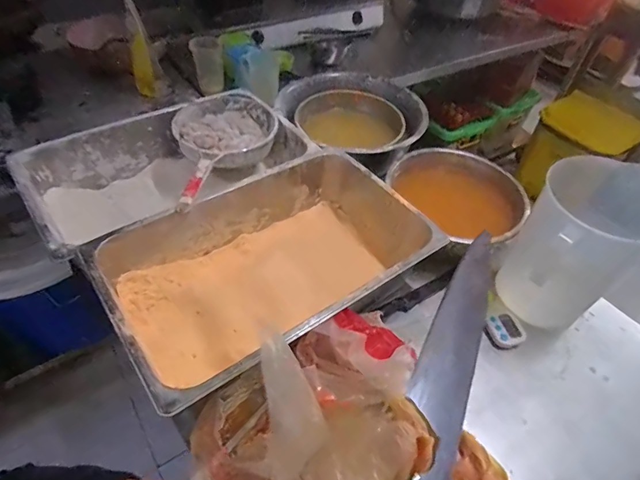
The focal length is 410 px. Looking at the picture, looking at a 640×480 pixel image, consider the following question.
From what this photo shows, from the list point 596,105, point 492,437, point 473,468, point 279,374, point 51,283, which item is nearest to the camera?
point 473,468

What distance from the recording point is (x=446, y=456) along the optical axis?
30.3 cm

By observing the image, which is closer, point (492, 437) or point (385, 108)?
point (492, 437)

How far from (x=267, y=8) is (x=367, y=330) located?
1294 mm

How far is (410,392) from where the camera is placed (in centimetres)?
32.5

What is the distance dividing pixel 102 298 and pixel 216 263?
0.777 ft

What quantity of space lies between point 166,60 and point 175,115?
1.629 ft

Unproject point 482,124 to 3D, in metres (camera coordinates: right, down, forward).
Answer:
(0.731, -0.521, 1.855)

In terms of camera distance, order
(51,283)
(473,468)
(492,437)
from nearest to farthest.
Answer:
(473,468) < (492,437) < (51,283)

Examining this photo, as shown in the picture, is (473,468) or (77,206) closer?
(473,468)

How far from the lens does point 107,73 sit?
1129 millimetres

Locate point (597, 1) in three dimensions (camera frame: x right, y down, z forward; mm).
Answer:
(1134, -976, 1683)

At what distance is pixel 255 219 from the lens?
833mm

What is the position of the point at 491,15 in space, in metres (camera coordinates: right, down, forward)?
(0.669, -0.876, 1.607)

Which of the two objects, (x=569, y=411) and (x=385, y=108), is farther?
(x=385, y=108)

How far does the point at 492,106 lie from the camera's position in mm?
1801

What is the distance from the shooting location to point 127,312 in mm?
673

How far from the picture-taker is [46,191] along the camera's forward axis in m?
0.822

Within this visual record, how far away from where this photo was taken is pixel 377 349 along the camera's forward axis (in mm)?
610

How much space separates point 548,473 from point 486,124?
159.2cm

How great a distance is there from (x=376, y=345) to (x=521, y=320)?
353mm

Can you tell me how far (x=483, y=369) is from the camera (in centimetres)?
69.4

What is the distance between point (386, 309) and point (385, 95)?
1.989ft
